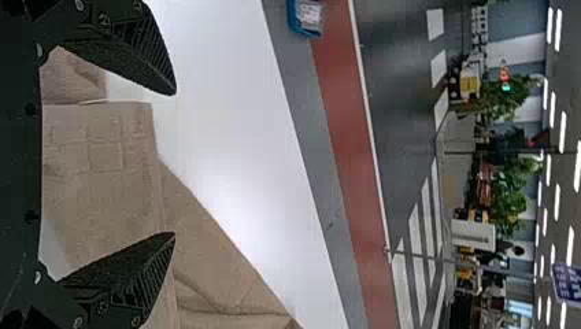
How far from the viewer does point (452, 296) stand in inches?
321.43

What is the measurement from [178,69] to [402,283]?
4.592 meters

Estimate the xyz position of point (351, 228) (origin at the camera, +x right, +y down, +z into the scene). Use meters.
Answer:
(0.574, 0.613, 2.801)

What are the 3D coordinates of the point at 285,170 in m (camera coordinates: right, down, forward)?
(-0.010, 0.014, 0.576)

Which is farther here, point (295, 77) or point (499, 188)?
point (499, 188)

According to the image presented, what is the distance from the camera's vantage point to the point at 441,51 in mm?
6857

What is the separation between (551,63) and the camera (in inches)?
393.63

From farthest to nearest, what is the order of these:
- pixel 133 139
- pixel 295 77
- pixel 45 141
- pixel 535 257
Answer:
pixel 535 257, pixel 295 77, pixel 133 139, pixel 45 141

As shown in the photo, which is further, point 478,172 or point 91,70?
point 478,172

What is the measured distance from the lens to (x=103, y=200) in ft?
1.019

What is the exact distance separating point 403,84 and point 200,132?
4365 mm

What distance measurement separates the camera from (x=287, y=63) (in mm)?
1949

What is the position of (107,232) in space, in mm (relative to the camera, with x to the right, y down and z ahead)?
(-195, 74, 314)

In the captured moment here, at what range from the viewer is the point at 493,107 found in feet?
24.906

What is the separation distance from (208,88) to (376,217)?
10.434 feet

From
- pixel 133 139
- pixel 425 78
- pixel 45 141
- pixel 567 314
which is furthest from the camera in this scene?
pixel 567 314

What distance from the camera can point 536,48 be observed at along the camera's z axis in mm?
11203

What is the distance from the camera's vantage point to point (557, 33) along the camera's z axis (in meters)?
9.397

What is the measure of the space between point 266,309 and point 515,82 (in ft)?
32.450

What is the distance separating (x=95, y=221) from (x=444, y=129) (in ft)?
25.389

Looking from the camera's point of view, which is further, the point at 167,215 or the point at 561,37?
the point at 561,37

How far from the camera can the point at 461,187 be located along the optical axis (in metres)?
9.180

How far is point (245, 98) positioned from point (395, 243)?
393.3cm
